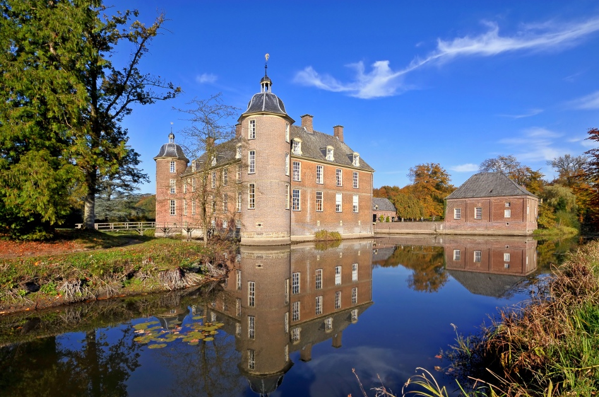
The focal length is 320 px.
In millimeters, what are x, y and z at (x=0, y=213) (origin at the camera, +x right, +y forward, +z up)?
(-10417, 11261, -539)

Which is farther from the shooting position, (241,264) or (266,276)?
(241,264)

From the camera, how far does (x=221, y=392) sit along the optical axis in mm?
4685

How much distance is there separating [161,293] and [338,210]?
853 inches

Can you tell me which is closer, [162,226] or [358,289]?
[358,289]

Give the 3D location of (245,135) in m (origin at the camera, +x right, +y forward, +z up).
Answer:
(-4.04, 24.17, 4.78)

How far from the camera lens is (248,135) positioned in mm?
23921

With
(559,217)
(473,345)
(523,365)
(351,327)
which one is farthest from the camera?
(559,217)

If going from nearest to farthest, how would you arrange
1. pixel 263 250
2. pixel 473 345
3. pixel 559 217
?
pixel 473 345 → pixel 263 250 → pixel 559 217

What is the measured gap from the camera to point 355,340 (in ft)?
21.4

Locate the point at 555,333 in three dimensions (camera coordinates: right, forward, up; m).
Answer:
(3.64, 4.52, -1.93)

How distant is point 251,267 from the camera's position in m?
14.2

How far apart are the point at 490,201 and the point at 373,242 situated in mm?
19735

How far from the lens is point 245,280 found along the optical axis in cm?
1160

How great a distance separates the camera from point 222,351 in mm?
5958

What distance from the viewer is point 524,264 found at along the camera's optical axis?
15764 mm

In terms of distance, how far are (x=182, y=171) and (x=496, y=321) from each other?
31.9 metres

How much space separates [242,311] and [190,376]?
3137mm

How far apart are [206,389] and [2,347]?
438cm

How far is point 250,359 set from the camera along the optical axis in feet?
18.6

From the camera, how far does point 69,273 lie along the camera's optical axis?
879 cm

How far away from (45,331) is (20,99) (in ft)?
26.7

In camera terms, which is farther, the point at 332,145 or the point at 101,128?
the point at 332,145
